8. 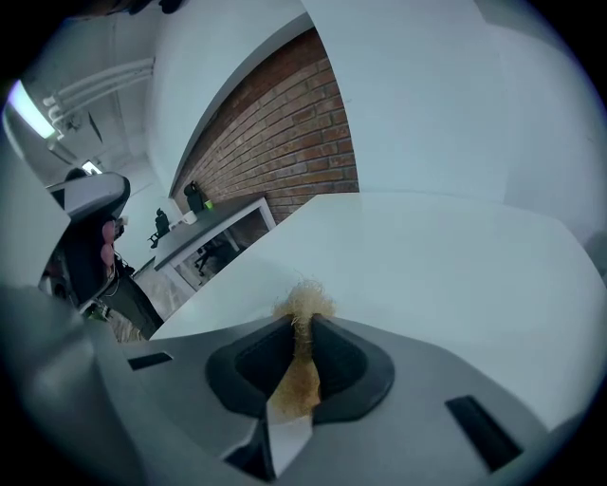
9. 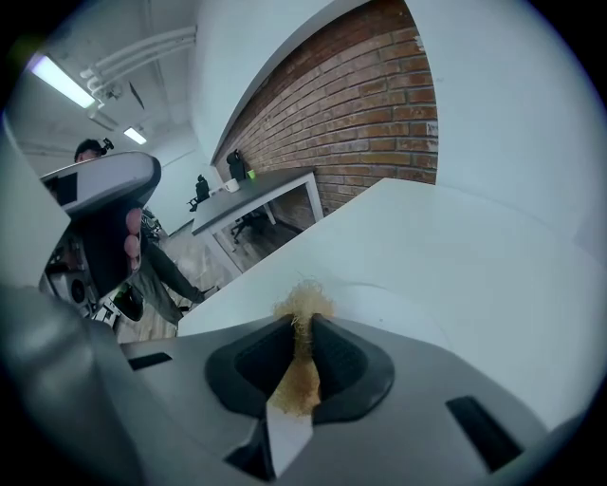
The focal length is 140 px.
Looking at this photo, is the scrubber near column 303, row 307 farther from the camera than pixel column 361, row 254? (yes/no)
No.
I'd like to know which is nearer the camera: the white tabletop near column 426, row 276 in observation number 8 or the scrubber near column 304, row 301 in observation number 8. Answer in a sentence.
The scrubber sits closer.
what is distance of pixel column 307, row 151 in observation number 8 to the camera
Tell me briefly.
60.3 cm, roughly.
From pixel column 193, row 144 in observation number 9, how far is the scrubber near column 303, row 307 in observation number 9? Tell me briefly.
Estimated: 551.3 cm.
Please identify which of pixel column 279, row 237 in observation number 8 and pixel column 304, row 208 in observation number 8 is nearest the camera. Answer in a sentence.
The nearer one is pixel column 279, row 237 in observation number 8.
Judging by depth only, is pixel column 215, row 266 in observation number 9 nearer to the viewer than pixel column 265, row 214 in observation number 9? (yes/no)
Yes.
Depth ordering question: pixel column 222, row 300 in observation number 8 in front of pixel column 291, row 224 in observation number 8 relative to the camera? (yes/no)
Yes.
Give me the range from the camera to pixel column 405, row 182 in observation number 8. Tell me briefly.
Depth: 31.5 cm.
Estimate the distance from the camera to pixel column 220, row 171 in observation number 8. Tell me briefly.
Close to 111.0 cm.
